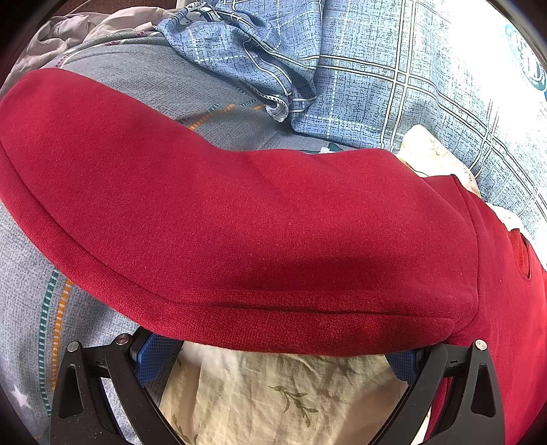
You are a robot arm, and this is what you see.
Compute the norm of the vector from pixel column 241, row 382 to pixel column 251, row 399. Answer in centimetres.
1.1
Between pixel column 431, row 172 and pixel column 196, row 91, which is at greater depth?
pixel column 431, row 172
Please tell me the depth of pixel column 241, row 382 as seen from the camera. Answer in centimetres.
8.7
